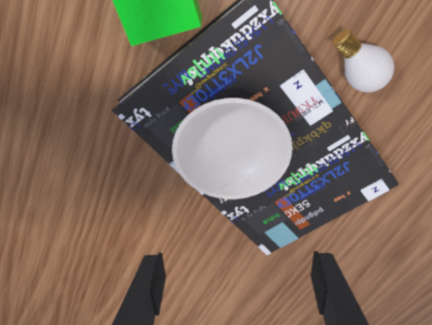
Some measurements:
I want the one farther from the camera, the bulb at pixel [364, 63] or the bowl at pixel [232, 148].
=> Of the bulb at pixel [364, 63] and the bowl at pixel [232, 148], the camera is farther from the bowl.
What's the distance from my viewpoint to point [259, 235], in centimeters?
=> The camera sees point [259, 235] at a depth of 33.9 centimeters.
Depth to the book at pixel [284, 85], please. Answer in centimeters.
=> Along the camera's viewing axis, the book at pixel [284, 85] is 25.5 centimeters out.
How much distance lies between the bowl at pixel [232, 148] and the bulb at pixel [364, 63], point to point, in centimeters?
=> As the crow flies, the bowl at pixel [232, 148] to the bulb at pixel [364, 63] is 11.0 centimeters.
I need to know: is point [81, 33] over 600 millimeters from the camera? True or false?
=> False.
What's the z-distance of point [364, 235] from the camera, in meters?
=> Relative to the camera, point [364, 235] sits at a depth of 0.363 meters.
